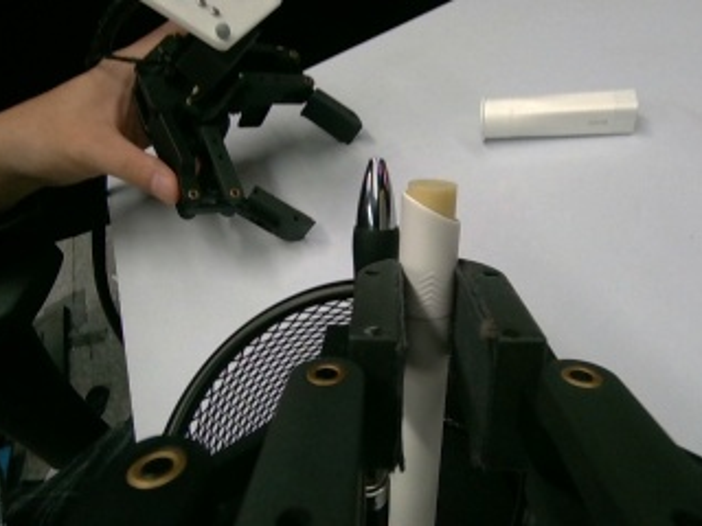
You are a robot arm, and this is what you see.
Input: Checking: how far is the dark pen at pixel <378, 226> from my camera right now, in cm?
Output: 9.8 cm
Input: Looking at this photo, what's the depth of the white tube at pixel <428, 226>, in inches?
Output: 3.7 in
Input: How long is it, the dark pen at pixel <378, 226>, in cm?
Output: 2.1 cm
